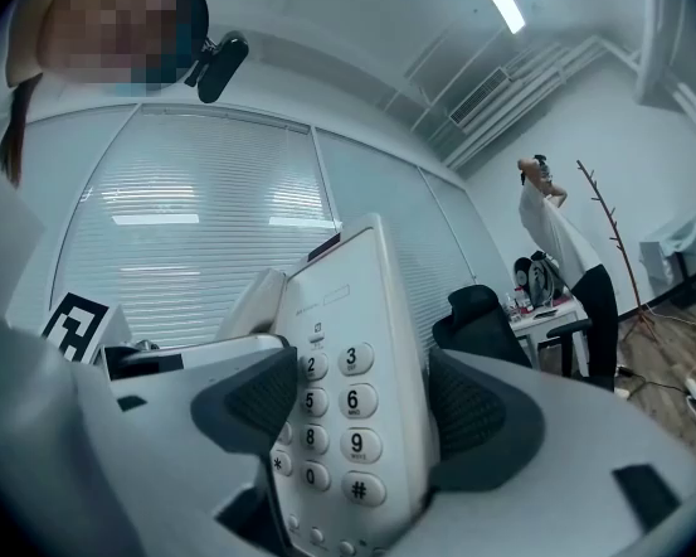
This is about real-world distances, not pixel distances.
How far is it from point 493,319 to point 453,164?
2.226 metres

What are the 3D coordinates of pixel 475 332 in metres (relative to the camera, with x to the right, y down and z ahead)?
(0.619, 0.278, 0.809)

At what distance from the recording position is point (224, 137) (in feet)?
2.343

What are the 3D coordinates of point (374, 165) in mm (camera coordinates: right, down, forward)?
(182, -803, 1199)

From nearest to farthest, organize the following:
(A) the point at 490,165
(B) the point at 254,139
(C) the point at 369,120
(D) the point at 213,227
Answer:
(D) the point at 213,227 < (B) the point at 254,139 < (C) the point at 369,120 < (A) the point at 490,165

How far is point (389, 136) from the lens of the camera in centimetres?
151.3

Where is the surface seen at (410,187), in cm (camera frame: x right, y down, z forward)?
(49.2, -71.6, 133.0)

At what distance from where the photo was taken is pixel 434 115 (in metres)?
1.798

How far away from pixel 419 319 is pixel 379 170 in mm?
1029

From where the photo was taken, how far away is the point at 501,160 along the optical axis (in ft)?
5.722

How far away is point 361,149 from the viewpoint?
47.73 inches

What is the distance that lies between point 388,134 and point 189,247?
188.9cm

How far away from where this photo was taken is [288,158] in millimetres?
860

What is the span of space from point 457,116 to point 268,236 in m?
2.418

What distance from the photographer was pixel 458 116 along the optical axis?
4.874ft

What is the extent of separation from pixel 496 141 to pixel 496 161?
1.085 feet

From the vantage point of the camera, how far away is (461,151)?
1.864 m

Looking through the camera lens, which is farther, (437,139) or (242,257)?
(437,139)

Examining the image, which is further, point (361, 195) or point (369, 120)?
point (369, 120)

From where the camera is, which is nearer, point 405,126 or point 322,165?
point 322,165

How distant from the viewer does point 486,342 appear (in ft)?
2.554

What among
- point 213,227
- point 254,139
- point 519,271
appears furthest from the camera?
point 519,271

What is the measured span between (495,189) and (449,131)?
1.041 meters
